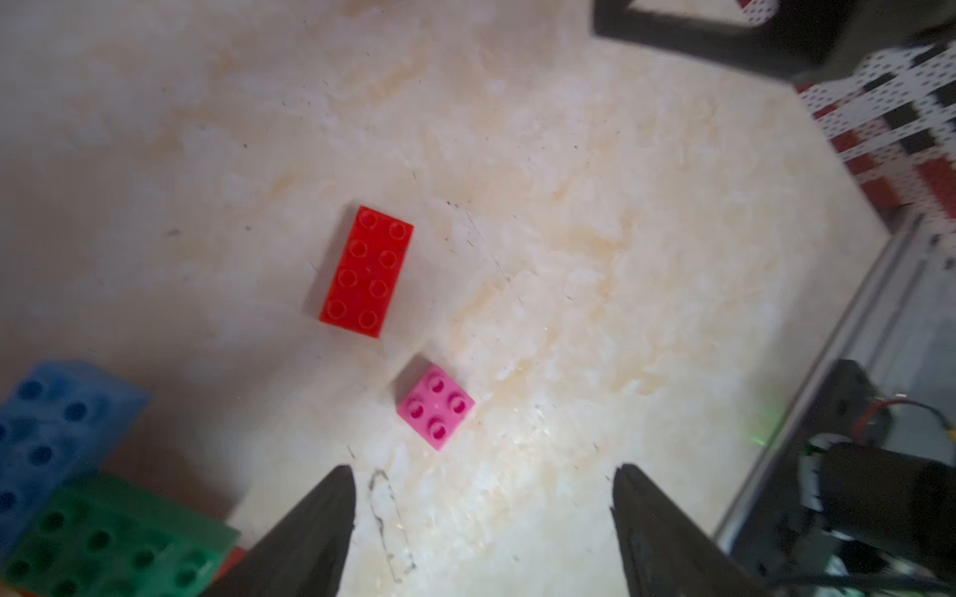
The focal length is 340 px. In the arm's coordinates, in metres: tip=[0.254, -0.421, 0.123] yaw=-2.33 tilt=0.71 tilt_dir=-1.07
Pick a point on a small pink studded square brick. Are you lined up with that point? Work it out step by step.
Small pink studded square brick: at (436, 405)
Going straight down, the gripper lands at: (440, 430)
Gap right in the image ≈ -0.002 m
Gap up in the image ≈ 0.012 m
Image right, in the arm's axes = (cos(yaw), sin(yaw)) = (cos(-2.33), sin(-2.33)) = (-0.688, -0.725)
Image up, in the arm's axes = (-sin(yaw), cos(yaw)) = (0.725, -0.688)
Move = gap right · image right + gap up · image up = -0.002 · (-0.688, -0.725) + 0.012 · (0.725, -0.688) = (0.010, -0.007) m
New position = tip + move = (0.254, -0.421) + (0.010, -0.007) = (0.264, -0.428) m
Length of the move = √(0.010² + (-0.007)²) = 0.012 m
Lined up (within 0.02 m)? 0.012 < 0.02, so yes
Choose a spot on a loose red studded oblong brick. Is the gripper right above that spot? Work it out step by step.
Loose red studded oblong brick: at (366, 272)
Going straight down, the gripper lands at: (440, 430)
Gap right in the image ≈ -0.043 m
Gap up in the image ≈ 0.079 m
Image right, in the arm's axes = (cos(yaw), sin(yaw)) = (cos(-2.33), sin(-2.33)) = (-0.688, -0.725)
Image up, in the arm's axes = (-sin(yaw), cos(yaw)) = (0.725, -0.688)
Move = gap right · image right + gap up · image up = -0.043 · (-0.688, -0.725) + 0.079 · (0.725, -0.688) = (0.087, -0.023) m
New position = tip + move = (0.254, -0.421) + (0.087, -0.023) = (0.341, -0.444) m
Length of the move = √(0.087² + (-0.023)²) = 0.090 m
Lined up (within 0.02 m)? 0.090 ≥ 0.02, so no
